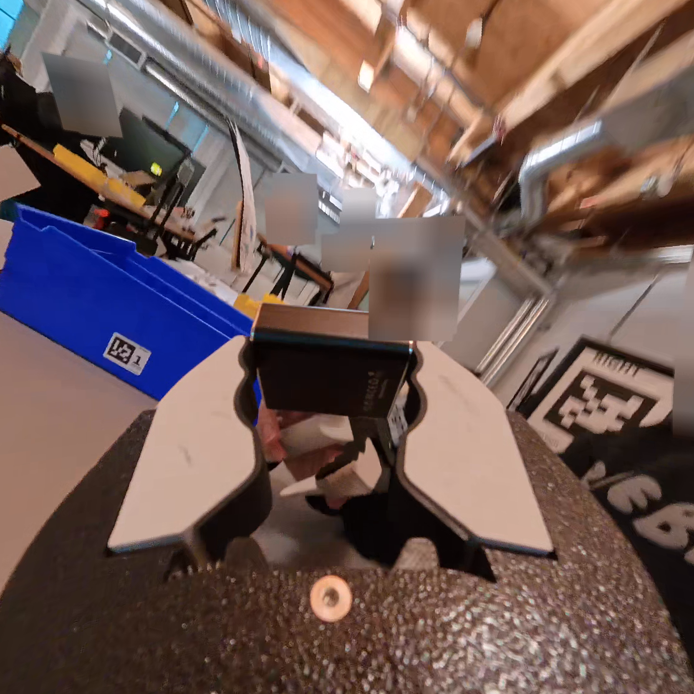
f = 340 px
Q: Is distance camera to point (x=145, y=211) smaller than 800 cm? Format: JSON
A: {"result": true}
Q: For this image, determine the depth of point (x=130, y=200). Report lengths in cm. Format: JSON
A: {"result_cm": 319.2}
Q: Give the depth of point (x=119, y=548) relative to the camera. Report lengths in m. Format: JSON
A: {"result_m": 0.055}
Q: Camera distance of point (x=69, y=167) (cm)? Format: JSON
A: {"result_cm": 257.0}
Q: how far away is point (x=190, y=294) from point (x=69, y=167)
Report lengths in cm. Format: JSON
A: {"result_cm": 305.6}
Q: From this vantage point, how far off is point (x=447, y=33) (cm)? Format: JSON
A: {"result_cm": 313.5}
